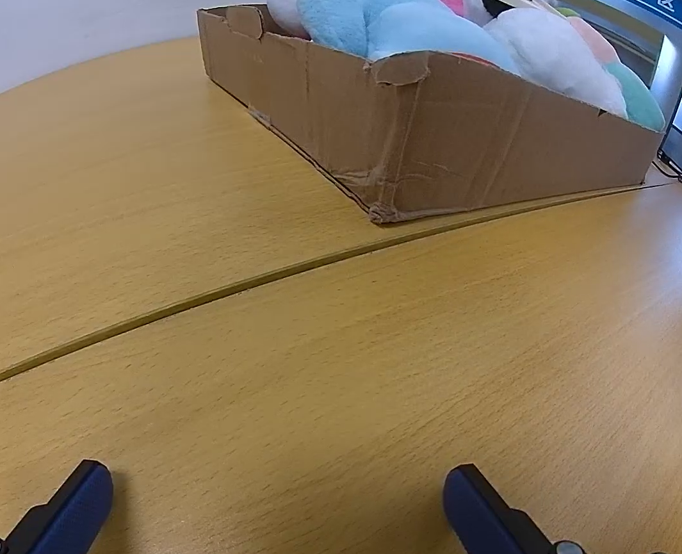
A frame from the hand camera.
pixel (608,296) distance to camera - 0.204 m
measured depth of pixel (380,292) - 0.175 m
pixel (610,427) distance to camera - 0.139 m
